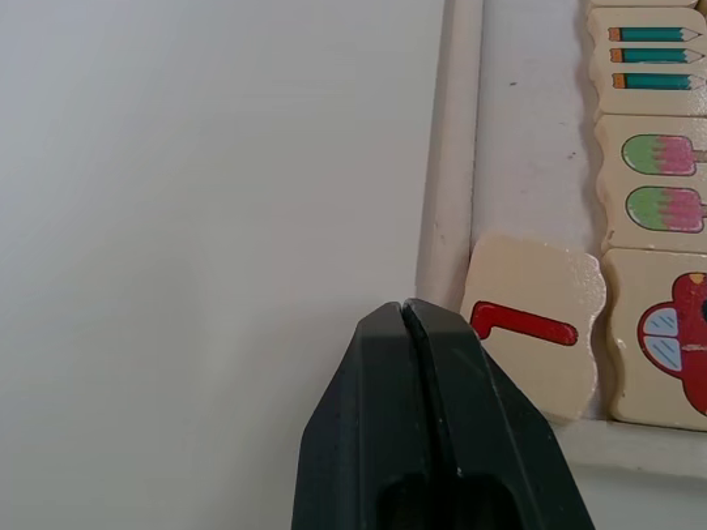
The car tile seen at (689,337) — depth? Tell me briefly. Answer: Looks like 3.8 inches.
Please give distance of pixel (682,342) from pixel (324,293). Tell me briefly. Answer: Best guess: 2.8 inches.
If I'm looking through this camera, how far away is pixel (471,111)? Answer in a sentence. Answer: I'd say 5.0 inches.
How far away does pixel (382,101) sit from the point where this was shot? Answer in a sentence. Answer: The depth is 5.2 inches.
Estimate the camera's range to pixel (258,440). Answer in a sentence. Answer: It's 4.0 inches away.
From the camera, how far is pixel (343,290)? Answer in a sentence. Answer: The camera is 4.4 inches from pixel (343,290).
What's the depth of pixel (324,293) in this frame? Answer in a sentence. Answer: It's 4.4 inches away.
